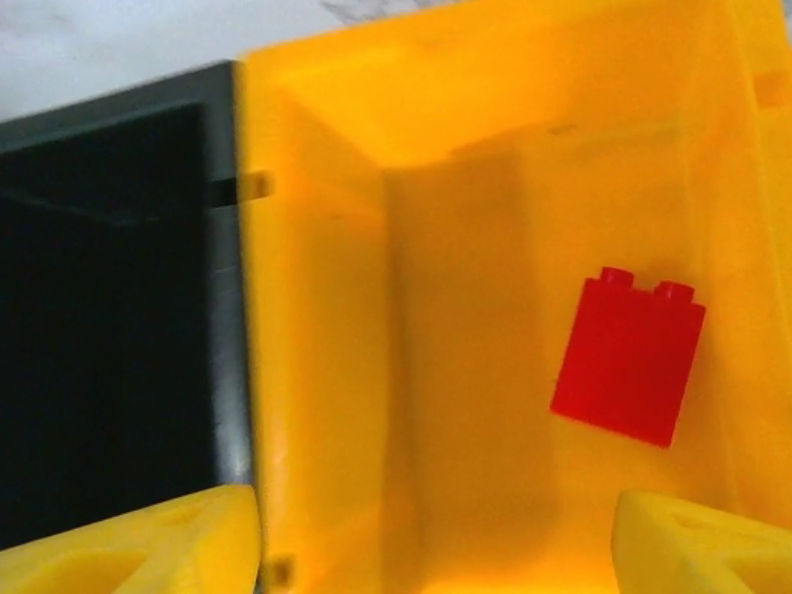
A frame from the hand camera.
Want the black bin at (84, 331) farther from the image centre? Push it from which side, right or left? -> Right
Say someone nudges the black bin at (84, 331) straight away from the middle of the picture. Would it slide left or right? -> Left
